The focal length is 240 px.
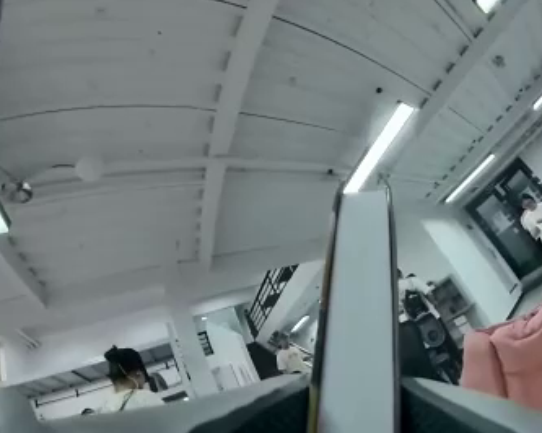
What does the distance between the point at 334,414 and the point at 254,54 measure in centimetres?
181.1

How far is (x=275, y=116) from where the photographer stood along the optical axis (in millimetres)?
2142

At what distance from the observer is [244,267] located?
3410mm

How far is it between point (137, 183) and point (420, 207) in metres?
4.323

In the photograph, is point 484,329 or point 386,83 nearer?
point 484,329

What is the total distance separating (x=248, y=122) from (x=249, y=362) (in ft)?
13.370

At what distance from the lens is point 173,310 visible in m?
2.798

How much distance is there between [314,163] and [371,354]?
8.853 ft

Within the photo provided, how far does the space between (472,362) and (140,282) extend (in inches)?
127.81

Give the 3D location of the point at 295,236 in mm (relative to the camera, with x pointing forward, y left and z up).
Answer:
(3758, -358, -304)

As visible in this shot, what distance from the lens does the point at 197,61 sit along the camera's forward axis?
163.1 cm

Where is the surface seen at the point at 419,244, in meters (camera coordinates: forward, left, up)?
(3.733, -2.547, -0.444)

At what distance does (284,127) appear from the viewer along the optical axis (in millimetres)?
2257

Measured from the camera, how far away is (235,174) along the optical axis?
2503 millimetres

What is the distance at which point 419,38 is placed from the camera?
1.775m

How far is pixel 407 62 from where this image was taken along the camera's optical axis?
1970 mm

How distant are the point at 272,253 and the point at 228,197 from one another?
1314 millimetres

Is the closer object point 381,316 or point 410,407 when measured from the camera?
point 410,407

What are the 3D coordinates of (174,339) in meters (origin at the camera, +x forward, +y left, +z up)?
(2.125, 0.922, -1.051)

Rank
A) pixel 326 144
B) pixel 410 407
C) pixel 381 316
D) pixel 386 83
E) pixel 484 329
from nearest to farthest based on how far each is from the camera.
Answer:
pixel 410 407, pixel 381 316, pixel 484 329, pixel 386 83, pixel 326 144

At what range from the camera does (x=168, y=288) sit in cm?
293.9

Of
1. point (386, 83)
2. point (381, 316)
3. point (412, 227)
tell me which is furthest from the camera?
point (412, 227)

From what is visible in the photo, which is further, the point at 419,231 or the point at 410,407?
the point at 419,231
